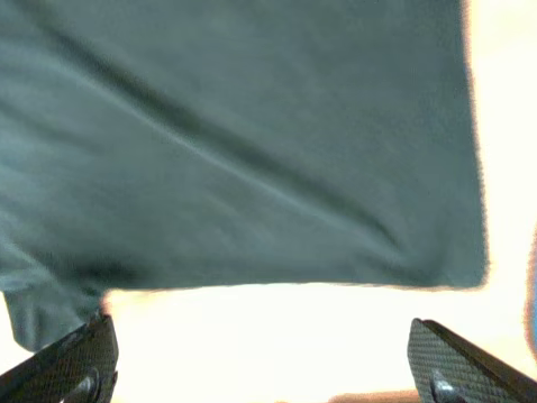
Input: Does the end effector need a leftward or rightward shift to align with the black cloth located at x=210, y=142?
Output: Left.
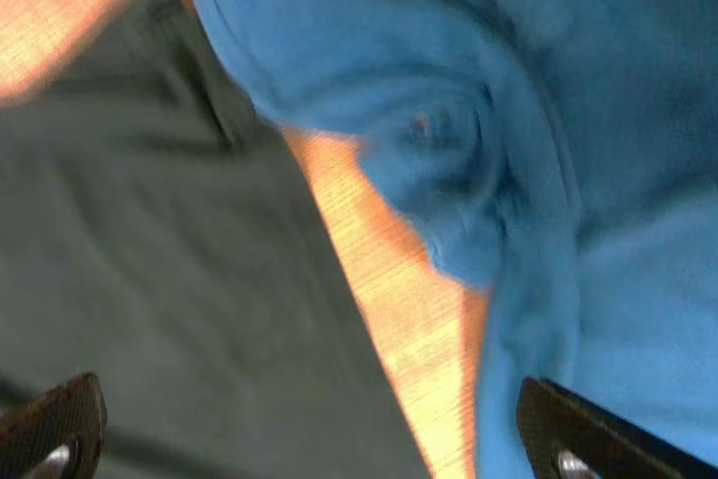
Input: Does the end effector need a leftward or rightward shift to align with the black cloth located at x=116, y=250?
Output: Left.
